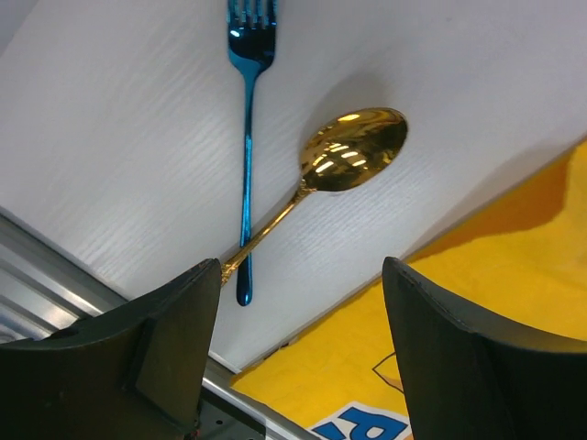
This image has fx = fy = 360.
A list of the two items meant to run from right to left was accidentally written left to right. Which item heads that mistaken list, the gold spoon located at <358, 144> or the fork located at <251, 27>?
the fork
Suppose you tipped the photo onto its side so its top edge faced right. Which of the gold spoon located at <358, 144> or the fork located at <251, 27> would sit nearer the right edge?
the fork
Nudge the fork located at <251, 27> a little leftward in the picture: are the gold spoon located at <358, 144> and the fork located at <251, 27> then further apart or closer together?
further apart
